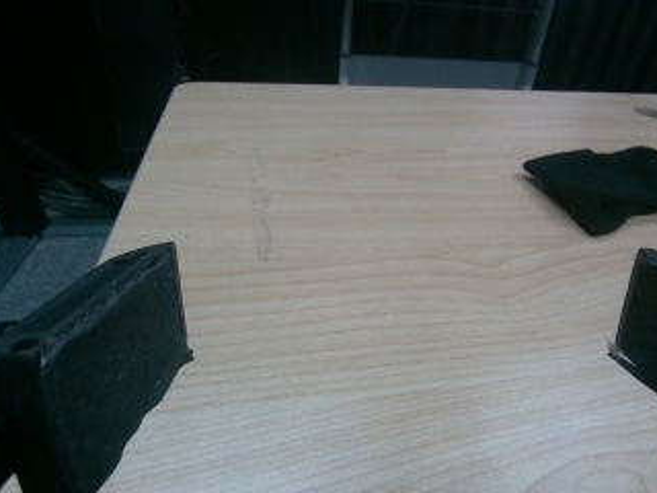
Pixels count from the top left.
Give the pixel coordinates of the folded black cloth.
(610, 185)
